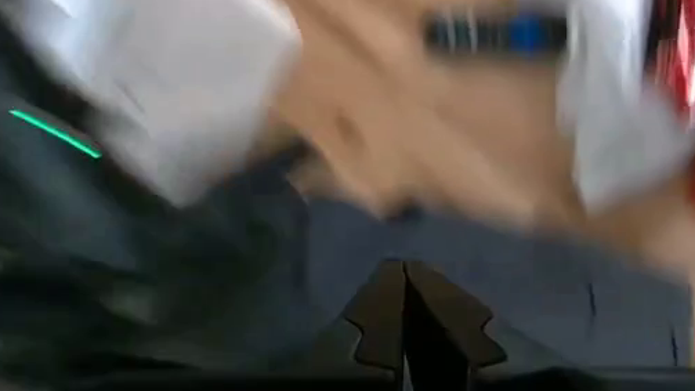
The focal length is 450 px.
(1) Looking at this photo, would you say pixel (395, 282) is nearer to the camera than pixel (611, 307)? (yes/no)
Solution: yes
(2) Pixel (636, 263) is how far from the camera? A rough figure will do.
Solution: ~37 centimetres
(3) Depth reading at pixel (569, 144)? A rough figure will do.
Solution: ~39 centimetres
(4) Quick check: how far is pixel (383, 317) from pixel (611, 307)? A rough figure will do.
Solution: ~35 centimetres
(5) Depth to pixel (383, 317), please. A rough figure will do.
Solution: ~7 centimetres
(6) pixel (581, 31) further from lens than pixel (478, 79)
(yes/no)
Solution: no
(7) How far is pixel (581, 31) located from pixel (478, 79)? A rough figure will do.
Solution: ~10 centimetres
